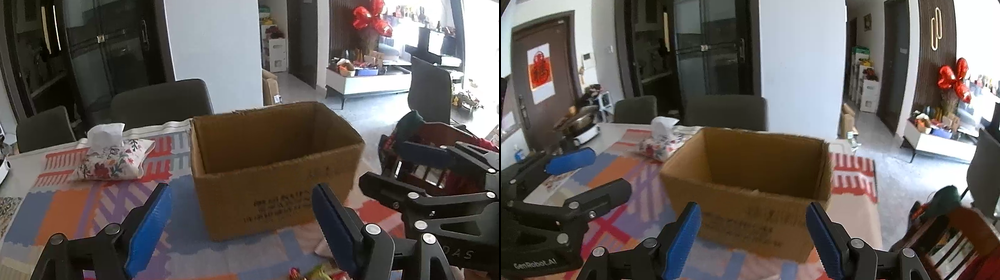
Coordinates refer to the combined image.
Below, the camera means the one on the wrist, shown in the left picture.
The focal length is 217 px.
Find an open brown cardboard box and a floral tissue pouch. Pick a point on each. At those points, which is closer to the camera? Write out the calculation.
Open brown cardboard box: pixel (272, 166), depth ≈ 23.9 cm
Floral tissue pouch: pixel (110, 157), depth ≈ 42.8 cm
Comparison: 23.9 < 42.8
Closer: open brown cardboard box
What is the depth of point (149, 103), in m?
0.700
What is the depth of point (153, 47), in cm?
129.6
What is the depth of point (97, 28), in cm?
113.2
